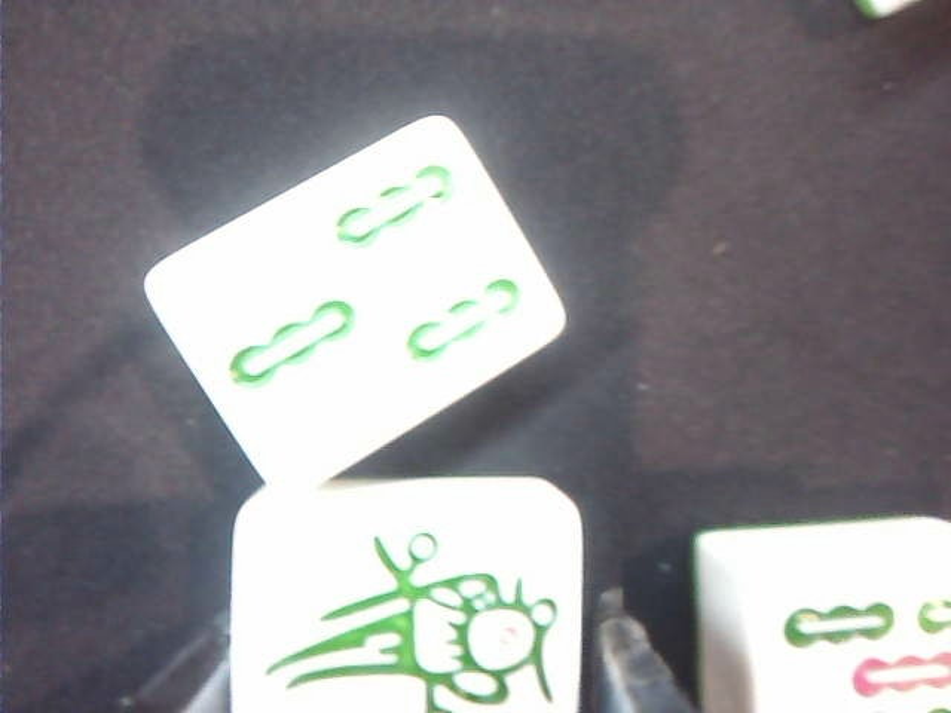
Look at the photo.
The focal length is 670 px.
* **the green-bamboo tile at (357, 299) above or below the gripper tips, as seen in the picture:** Above.
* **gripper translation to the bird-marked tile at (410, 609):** Left by 0 centimeters, up by 1 centimeter, back by 1 centimeter.
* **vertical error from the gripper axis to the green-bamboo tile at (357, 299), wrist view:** Up by 4 centimeters.
